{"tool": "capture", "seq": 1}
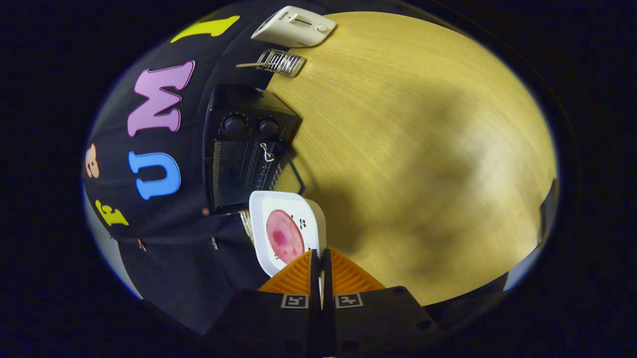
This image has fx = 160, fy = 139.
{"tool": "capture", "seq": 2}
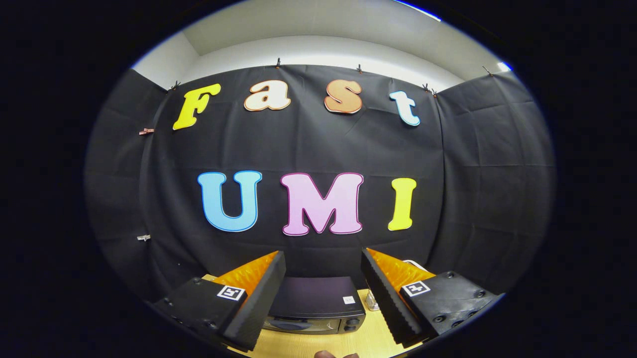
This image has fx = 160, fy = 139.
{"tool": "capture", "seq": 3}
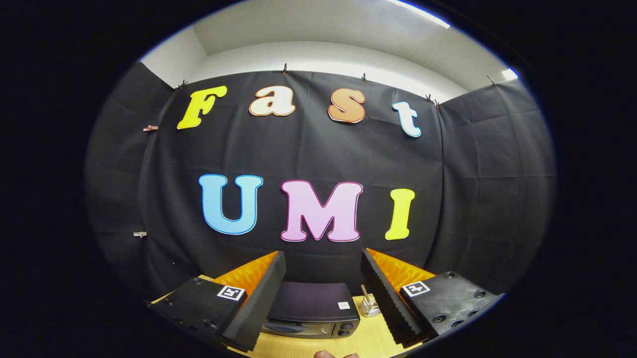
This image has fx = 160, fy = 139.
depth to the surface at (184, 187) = 57.4 centimeters
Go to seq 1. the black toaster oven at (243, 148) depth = 29.7 centimeters
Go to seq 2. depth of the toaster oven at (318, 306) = 31.5 centimeters
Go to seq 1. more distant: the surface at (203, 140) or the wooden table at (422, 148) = the surface at (203, 140)
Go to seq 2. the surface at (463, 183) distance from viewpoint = 64.1 centimeters
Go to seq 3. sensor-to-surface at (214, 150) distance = 61.7 centimeters
